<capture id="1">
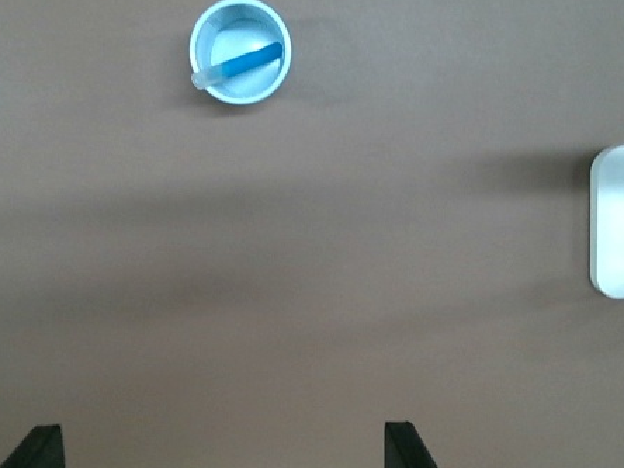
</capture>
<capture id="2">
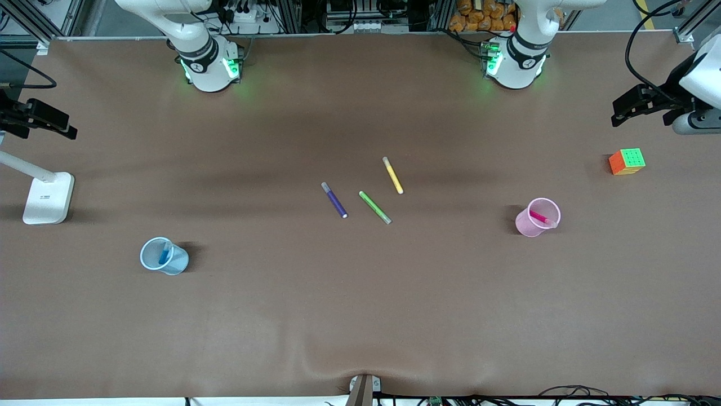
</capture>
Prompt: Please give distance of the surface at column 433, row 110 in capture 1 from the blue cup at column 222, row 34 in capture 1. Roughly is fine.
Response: 9 inches.

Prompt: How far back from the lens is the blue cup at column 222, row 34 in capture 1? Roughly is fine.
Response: 22 inches.

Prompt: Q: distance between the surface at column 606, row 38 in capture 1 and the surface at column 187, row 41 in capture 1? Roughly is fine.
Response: 17 inches.

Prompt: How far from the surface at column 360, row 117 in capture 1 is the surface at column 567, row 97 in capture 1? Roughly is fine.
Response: 9 inches.

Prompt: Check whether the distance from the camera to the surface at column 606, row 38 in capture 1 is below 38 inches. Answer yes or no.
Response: Yes.

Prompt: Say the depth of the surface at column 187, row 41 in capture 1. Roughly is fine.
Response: 22 inches.

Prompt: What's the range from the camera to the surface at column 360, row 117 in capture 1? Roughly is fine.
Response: 23 inches.

